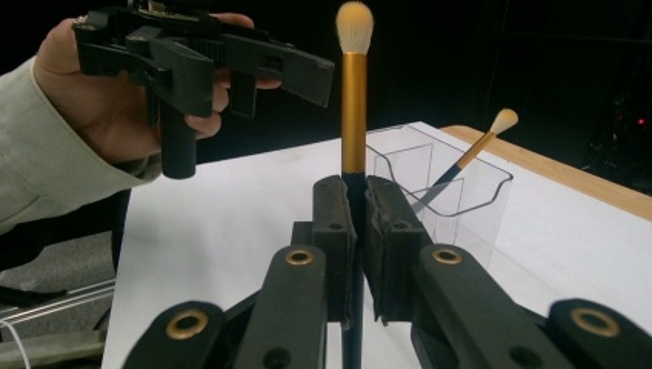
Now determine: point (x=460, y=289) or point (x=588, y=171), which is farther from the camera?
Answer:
point (x=588, y=171)
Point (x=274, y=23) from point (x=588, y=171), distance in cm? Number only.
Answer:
150.7
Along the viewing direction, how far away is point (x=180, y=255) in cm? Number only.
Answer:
32.2
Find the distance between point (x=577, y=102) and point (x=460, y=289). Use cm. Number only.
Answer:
164.2
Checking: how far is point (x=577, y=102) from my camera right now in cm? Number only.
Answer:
132.5
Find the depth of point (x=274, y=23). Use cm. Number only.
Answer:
101.8
